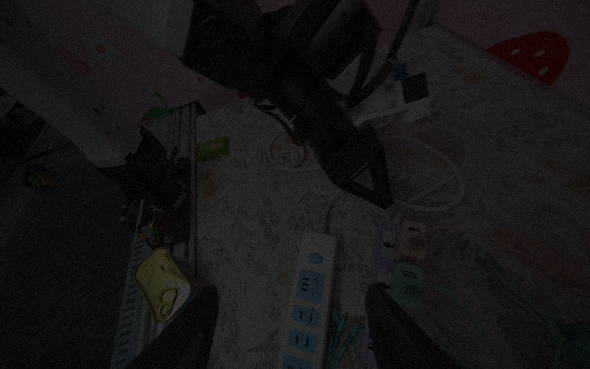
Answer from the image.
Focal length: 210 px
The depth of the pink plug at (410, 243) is 23.4 cm.
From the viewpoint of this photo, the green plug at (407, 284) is 21.4 cm away.
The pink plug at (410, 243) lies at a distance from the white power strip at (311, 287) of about 13.4 cm.
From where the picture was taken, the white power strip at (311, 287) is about 27.6 cm away.
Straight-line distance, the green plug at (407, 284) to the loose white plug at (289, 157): 28.2 cm.
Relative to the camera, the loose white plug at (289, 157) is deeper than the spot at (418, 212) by 9.8 cm.
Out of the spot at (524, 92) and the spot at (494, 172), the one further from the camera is the spot at (524, 92).
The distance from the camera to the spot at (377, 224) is 32.9 cm.
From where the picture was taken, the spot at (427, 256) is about 29.1 cm away.
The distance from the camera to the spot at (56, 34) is 44.2 cm.
